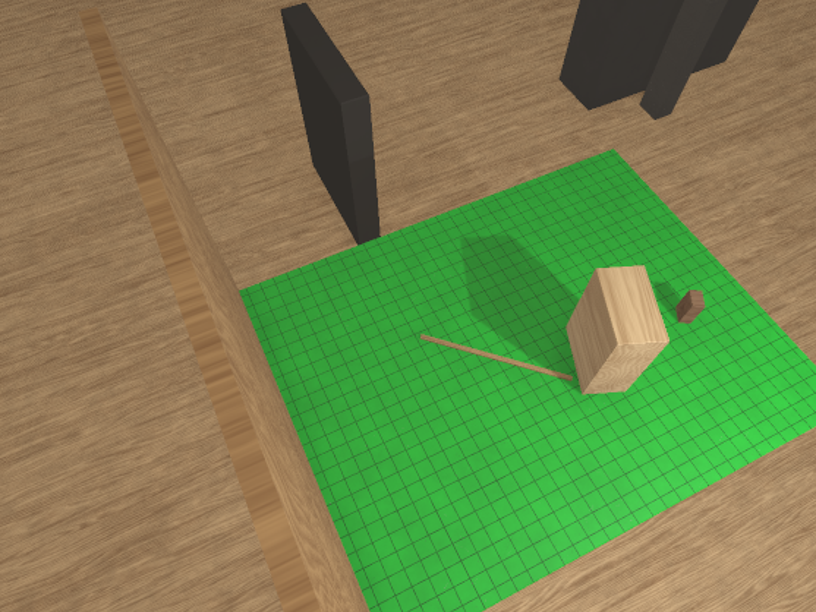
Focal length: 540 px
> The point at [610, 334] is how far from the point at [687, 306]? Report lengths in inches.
10.9 inches
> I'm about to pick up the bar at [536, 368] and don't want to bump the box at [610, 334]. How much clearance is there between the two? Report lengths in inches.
0.4 inches
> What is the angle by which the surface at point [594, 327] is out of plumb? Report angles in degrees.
0 degrees
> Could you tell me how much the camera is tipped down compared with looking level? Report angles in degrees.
57 degrees
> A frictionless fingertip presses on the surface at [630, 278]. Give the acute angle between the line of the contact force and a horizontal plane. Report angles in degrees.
90 degrees
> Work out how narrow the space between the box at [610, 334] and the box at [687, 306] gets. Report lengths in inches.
5.4 inches
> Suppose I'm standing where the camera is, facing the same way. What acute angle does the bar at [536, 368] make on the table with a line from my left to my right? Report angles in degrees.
18 degrees
